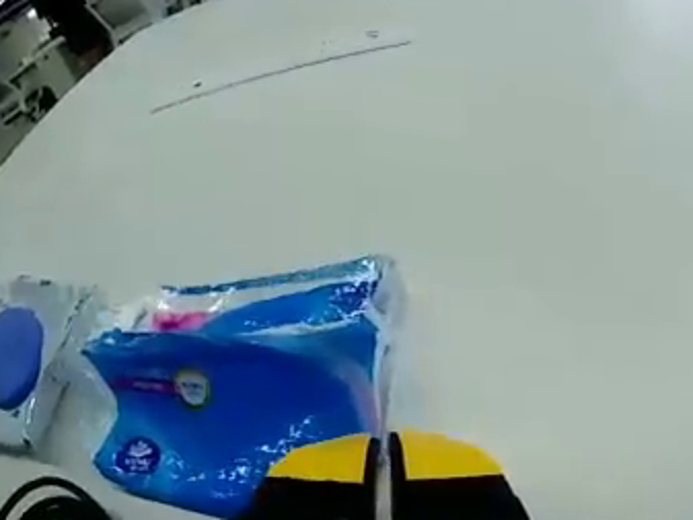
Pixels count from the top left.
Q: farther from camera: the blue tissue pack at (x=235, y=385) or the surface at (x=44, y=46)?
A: That's the surface at (x=44, y=46).
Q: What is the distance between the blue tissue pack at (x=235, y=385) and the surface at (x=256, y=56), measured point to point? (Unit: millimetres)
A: My estimate is 403 millimeters.
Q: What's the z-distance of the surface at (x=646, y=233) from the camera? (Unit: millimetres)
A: Depth: 158 millimeters.
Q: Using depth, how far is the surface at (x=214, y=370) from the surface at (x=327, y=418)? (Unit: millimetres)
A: About 44 millimeters apart.
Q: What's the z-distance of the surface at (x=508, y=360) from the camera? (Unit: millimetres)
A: Maybe 146 millimeters.
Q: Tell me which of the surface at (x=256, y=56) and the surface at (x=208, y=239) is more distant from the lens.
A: The surface at (x=256, y=56), I'd say.
